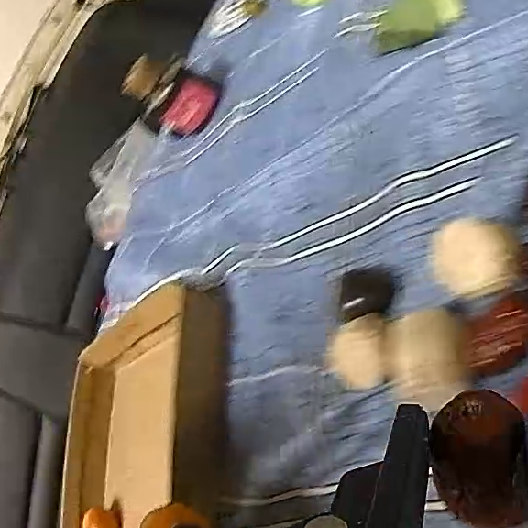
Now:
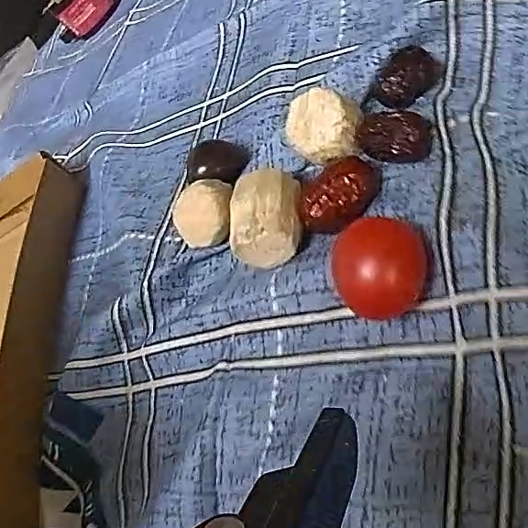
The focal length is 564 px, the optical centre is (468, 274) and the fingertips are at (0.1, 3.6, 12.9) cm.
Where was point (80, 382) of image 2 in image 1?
[257, 518]
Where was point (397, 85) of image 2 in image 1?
out of view
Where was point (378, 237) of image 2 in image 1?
out of view
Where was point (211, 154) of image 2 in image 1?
[359, 285]
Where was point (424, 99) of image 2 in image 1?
out of view
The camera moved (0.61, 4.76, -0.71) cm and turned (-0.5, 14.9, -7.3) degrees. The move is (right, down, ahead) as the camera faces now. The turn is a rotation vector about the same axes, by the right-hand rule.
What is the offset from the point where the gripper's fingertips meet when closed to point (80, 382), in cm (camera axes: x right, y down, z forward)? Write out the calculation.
Same point in image 1: (257, 518)
Lens distortion: noticeable, but triangulation still works here
Without the rotation = (257, 518) rotated by (0.5, -14.9, 7.3) degrees = (33, 507)
Parallax in y = 507 − 382 = 125 px
Pixels from centre = 507 − 274 = 233 px
Depth = (focal length × move down − pixels from centre × move ahead) ÷ parallax = (564 × 4.76 − 233 × (-0.71)) ÷ 125 = (2684.64 − (-165.43)) ÷ 125 = 2850.07 ÷ 125 = 22.8 cm
Right of the camera ≈ -19.3 cm
Down from the camera ≈ 5.3 cm
From the fingertips = (right, down, depth) − fingertips = (-19.3, 5.3, 22.8) − (0.1, 3.6, 12.9) = (-19.4, 1.7, 9.9) cm
Between the fingers? no
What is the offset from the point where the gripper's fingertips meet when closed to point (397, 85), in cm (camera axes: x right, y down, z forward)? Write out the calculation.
Same point in image 1: out of view, so can't triangulate
Estimated depth ≈ 21.0 cm
Right of the camera ≈ -2.8 cm
Down from the camera ≈ -7.4 cm
From the fingertips = (right, down, depth) − fingertips = (-2.8, -7.4, 21.0) − (0.1, 3.6, 12.9) = (-2.9, -11.0, 8.1) cm
Between the fingers? no
